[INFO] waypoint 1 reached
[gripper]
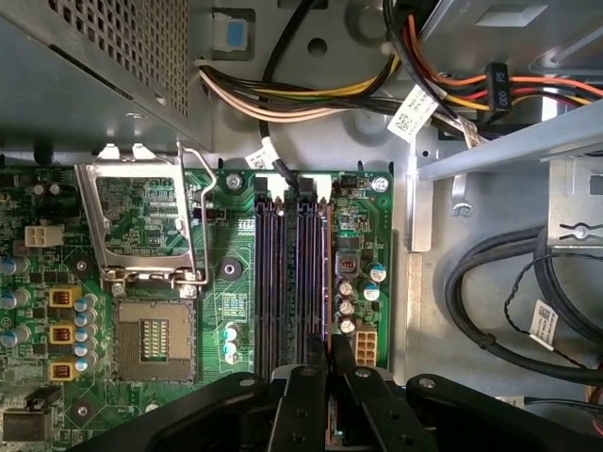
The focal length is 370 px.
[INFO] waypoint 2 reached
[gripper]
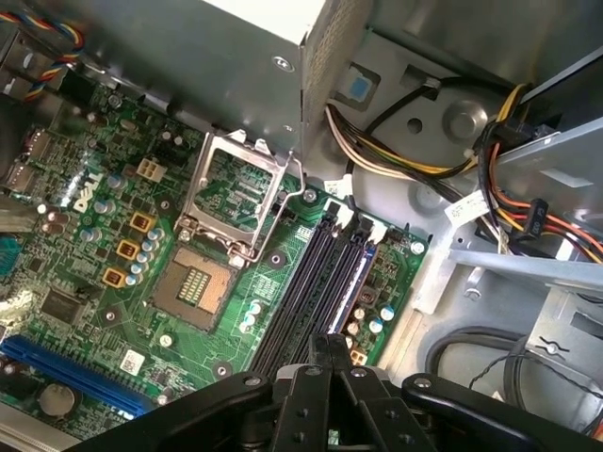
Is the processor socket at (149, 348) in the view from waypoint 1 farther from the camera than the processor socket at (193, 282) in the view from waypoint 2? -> no
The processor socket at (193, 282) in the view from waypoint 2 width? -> approx. 4.0 centimetres
